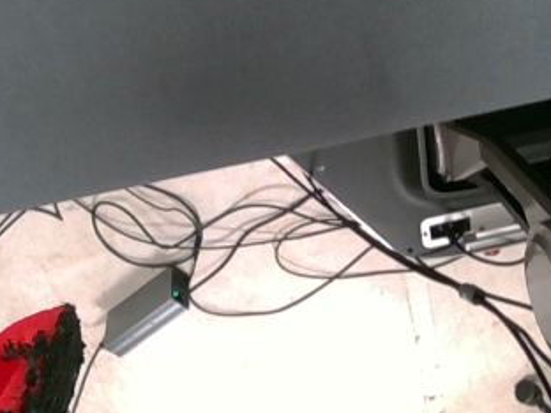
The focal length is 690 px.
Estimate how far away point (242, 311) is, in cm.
157.4
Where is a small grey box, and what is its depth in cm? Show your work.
Location: (145, 313)
Endpoints: (101, 345), (190, 278)
Apparent span = √((190 - 101)² + (345 - 278)²) = 111 px
Physical span ≈ 23.6 cm
Distance from the camera = focal length · physical span / apparent span = 690 · 23.6 / 111 = 146.7 cm
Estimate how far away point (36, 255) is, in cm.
141.7
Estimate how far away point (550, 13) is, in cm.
19.3
